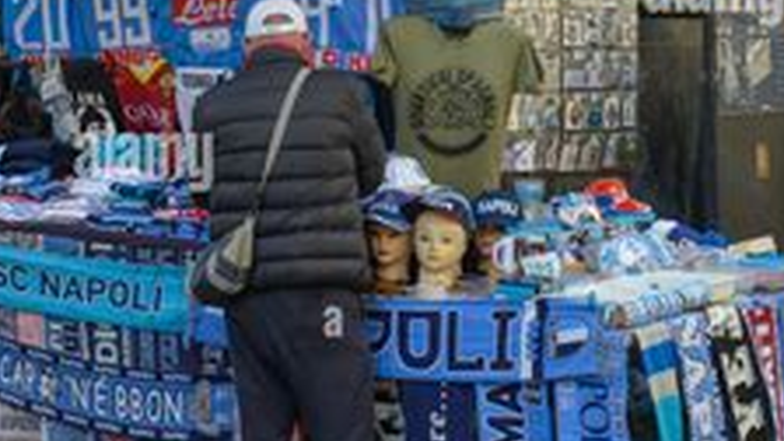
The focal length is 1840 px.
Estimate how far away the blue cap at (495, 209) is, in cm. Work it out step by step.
Edge pixels: (473, 209), (522, 210)
Real size: about 15.7 cm
Size in the image = sqrt((522 - 473)^2 + (210 - 209)^2) = 49 px
Depth = focal length * real size / size in the image = 1840 * 15.7 / 49 = 589.6 cm
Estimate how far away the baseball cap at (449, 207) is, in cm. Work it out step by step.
Edge pixels: (411, 204), (473, 213)
Real size: about 19.7 cm
Size in the image = sqrt((473 - 411)^2 + (213 - 204)^2) = 63 px
Depth = focal length * real size / size in the image = 1840 * 19.7 / 63 = 575.4 cm
